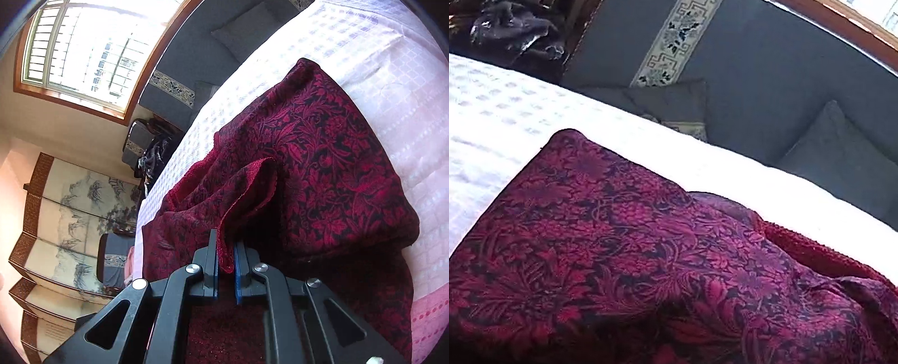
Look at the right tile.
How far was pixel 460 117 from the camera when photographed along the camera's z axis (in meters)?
0.328

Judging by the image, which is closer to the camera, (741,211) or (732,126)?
(741,211)

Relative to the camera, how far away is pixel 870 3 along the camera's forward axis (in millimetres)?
1360

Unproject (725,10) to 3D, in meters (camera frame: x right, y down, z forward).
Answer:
(0.119, -0.510, 1.164)

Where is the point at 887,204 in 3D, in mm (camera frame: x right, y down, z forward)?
(613, 46, 1099)

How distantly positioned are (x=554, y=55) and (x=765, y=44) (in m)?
0.596

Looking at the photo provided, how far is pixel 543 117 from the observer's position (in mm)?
379

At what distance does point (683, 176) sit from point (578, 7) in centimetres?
117.4

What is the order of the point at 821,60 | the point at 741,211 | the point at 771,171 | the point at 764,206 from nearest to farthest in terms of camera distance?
the point at 741,211 → the point at 764,206 → the point at 771,171 → the point at 821,60

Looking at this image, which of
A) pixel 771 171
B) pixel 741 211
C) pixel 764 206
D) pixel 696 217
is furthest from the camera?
pixel 771 171

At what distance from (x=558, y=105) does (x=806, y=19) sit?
95.3 cm

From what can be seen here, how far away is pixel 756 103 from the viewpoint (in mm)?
1190

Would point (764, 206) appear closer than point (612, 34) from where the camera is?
Yes

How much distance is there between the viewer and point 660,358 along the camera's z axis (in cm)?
13.9

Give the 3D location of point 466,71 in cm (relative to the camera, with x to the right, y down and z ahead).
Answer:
(-23.8, -13.7, 42.4)

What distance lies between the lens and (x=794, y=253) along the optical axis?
0.930 ft

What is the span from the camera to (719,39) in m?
1.180

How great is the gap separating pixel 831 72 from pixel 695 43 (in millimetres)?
401

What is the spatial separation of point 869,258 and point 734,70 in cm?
89.8

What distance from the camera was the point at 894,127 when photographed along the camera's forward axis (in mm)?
1140

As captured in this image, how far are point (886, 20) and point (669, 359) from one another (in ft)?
5.271

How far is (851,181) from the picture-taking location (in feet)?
3.562
